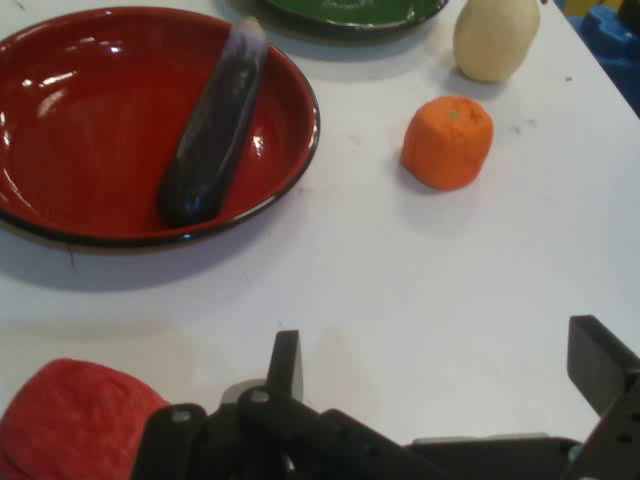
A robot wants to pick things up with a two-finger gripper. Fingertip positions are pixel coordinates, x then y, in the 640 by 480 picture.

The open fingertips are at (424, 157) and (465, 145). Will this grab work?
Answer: No

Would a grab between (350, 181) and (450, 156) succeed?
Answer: No

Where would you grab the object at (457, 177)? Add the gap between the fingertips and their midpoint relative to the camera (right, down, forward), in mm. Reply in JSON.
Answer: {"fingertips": [[394, 123], [495, 177]], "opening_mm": 86, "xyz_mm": [92, -67, 453]}

